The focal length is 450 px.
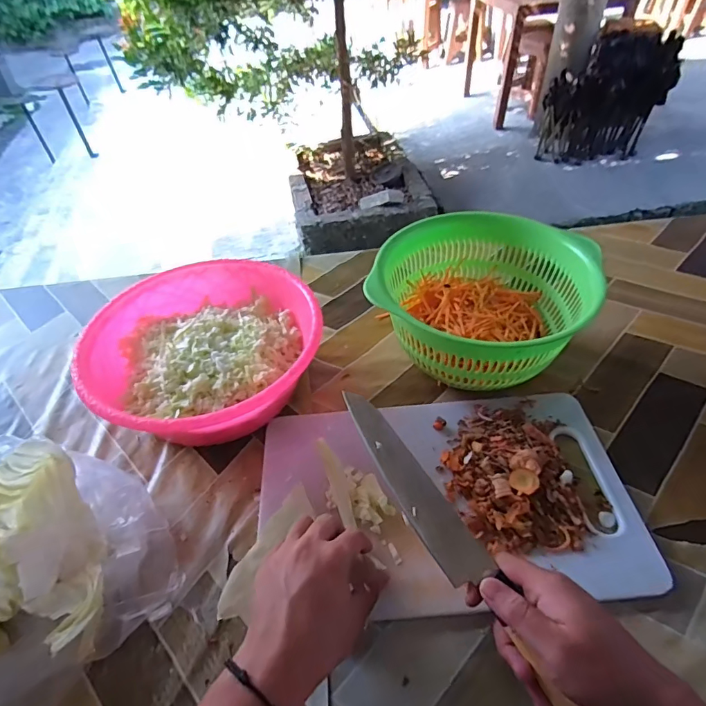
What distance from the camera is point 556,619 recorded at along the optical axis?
28.7 cm

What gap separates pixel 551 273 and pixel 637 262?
0.794ft

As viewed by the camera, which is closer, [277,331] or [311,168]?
[277,331]

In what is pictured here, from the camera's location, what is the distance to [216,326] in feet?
1.645

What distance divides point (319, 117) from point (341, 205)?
59.0 cm

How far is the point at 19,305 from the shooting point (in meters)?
0.653

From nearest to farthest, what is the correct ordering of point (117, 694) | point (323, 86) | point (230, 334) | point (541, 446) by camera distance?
point (117, 694)
point (541, 446)
point (230, 334)
point (323, 86)

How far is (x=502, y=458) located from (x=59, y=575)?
0.378 meters

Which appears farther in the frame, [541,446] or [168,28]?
[168,28]

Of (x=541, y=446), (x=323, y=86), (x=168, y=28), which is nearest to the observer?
(x=541, y=446)

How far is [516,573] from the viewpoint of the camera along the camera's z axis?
1.036 ft

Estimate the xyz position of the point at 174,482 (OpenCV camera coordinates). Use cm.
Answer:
(-17.5, 12.7, 44.4)

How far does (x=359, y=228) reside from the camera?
217.1 centimetres

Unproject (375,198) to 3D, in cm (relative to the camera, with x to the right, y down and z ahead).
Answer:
(10.9, -74.3, 218.6)

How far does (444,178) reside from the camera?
2.720m

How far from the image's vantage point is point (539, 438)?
0.440 meters

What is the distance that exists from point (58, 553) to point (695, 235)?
881 millimetres

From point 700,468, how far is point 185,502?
1.667 feet

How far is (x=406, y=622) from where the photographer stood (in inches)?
13.70

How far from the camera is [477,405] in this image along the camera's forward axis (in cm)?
47.9

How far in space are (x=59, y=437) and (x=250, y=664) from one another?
13.70 inches

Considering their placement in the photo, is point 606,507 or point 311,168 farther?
point 311,168

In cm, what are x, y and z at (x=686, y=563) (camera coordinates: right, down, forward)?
(27.1, 17.1, 36.8)
